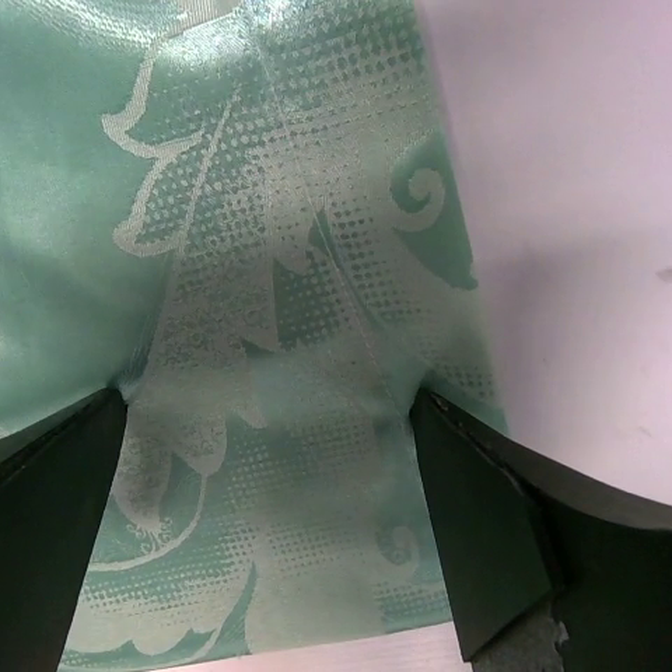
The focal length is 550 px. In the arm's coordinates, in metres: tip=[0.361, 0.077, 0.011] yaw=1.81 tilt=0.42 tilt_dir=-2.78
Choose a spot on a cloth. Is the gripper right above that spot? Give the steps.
Cloth: pixel (186, 203)
Where the gripper would land: (268, 405)
Error right in the picture ≈ -0.018 m
Error up in the picture ≈ 0.055 m
Picture right, in the arm's axes = (cos(yaw), sin(yaw)) = (cos(1.81), sin(1.81)) = (-0.237, 0.972)
Picture up, in the arm's axes = (-sin(yaw), cos(yaw)) = (-0.972, -0.237)
Move = error right * picture right + error up * picture up = -0.018 * (-0.237, 0.972) + 0.055 * (-0.972, -0.237) = (-0.049, -0.031) m
New position = tip + move = (0.361, 0.077) + (-0.049, -0.031) = (0.312, 0.046) m
Length of the move = sqrt((-0.049)^2 + (-0.031)^2) = 0.058 m
Lined up (within 0.02 m)? 0.058 >= 0.02, so no
